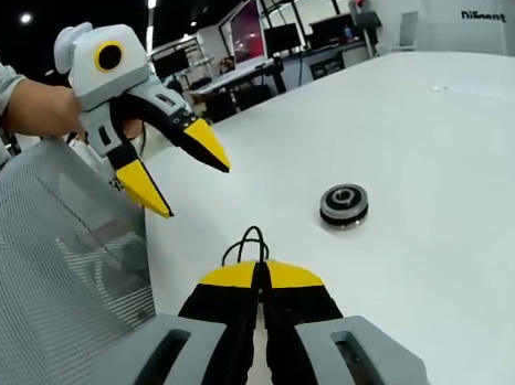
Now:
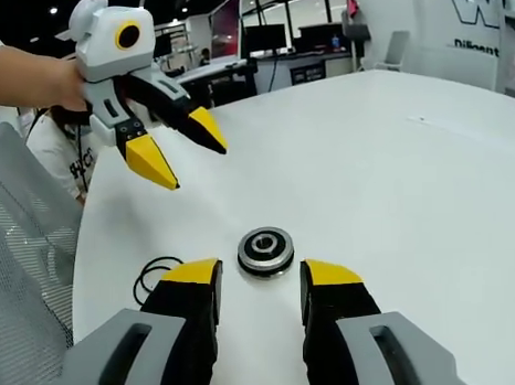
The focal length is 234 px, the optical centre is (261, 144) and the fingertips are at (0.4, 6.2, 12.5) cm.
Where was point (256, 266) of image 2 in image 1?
[337, 215]
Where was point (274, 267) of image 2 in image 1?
[352, 215]
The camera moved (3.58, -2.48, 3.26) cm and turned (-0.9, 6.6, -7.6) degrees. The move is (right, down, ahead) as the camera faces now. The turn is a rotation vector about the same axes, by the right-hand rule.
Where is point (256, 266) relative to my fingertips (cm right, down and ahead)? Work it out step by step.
In image 1: (337, 215)
Lens distortion: too large to triangulate
Depth by eye ≈ 14.8 cm
Right of the camera ≈ -0.3 cm
Down from the camera ≈ 8.6 cm
Offset = (right, down, depth) − fingertips = (-0.3, 8.6, 14.8) − (0.4, 6.2, 12.5) = (-0.7, 2.4, 2.3) cm
Between the fingers? no
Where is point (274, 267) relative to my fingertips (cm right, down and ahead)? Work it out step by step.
In image 1: (352, 215)
Lens distortion: too large to triangulate
Depth by eye ≈ 14.8 cm
Right of the camera ≈ 1.0 cm
Down from the camera ≈ 8.7 cm
Offset = (right, down, depth) − fingertips = (1.0, 8.7, 14.8) − (0.4, 6.2, 12.5) = (0.6, 2.5, 2.3) cm
Between the fingers? no
